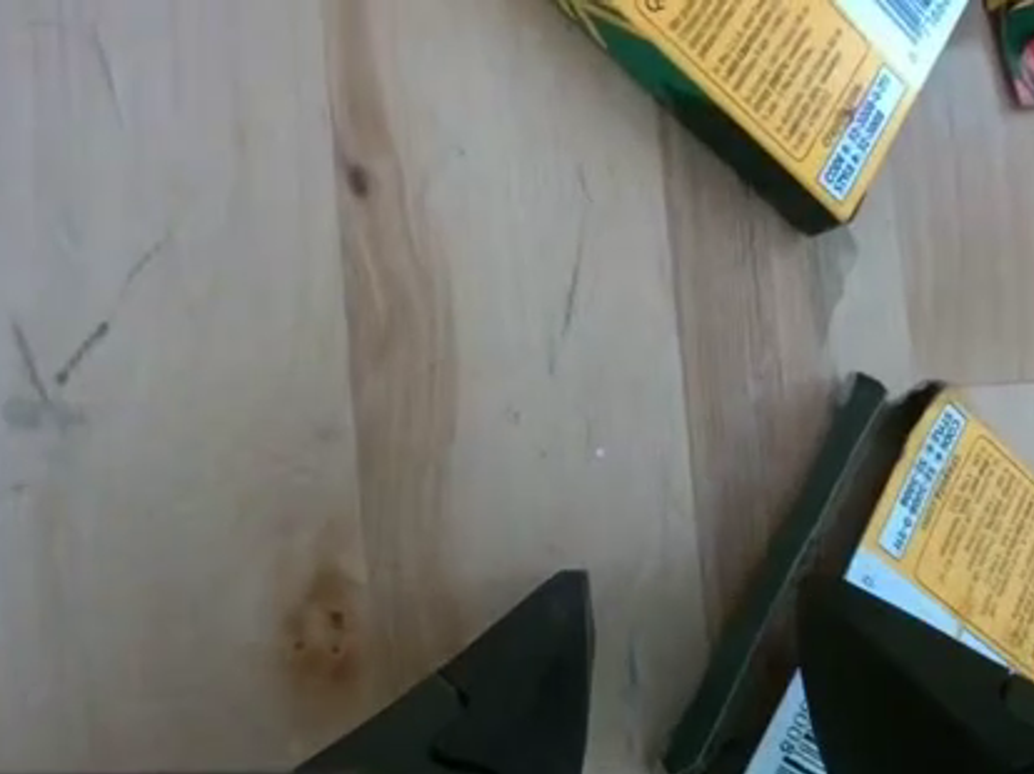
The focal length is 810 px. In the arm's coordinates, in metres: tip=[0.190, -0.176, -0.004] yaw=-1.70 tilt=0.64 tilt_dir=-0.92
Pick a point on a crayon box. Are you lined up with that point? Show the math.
Crayon box: at (1007, 635)
Spot straight below the gripper: (659, 594)
Error right in the picture ~ 0.054 m
Error up in the picture ~ -0.008 m
Picture right, in the arm's axes = (cos(yaw), sin(yaw)) = (cos(-1.70), sin(-1.70)) = (-0.129, -0.992)
Picture up, in the arm's axes = (-sin(yaw), cos(yaw)) = (0.992, -0.129)
Move = error right * picture right + error up * picture up = 0.054 * (-0.129, -0.992) + (-0.008) * (0.992, -0.129) = (-0.015, -0.053) m
Goal = tip + move = (0.190, -0.176) + (-0.015, -0.053) = (0.175, -0.229) m
Length of the move = sqrt((-0.015)**2 + (-0.053)**2) = 0.055 m
Lined up (within 0.02 m)? 0.055 >= 0.02, so no
